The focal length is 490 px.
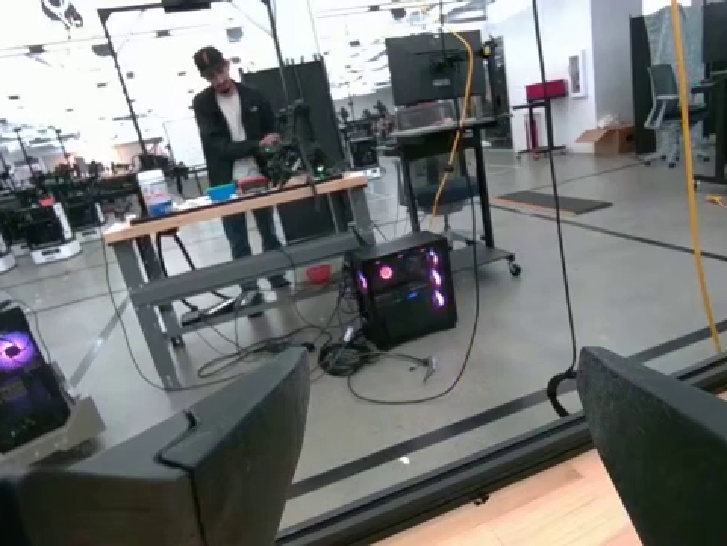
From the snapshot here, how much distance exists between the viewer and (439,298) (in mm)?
2292

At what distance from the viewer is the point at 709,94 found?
338.6 cm

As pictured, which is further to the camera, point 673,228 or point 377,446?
point 673,228

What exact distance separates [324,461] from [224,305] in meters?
1.404

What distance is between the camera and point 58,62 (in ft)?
12.849

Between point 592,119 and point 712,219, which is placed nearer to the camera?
point 712,219

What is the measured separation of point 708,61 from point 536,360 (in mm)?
2647

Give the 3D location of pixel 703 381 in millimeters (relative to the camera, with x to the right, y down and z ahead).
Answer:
(279, 89, 380)

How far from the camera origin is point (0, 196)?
160.01 inches

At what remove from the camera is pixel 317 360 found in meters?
2.279

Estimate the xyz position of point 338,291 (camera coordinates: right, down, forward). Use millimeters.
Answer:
(-137, 108, 2820)

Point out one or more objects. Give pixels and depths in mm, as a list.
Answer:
- person (234, 138): 2253 mm

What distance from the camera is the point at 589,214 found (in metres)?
3.428

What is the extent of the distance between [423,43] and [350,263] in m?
1.066

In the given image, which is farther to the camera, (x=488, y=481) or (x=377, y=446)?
(x=377, y=446)

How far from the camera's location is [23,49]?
12.627ft

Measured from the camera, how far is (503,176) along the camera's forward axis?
4765 millimetres

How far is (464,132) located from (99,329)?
2.462 m
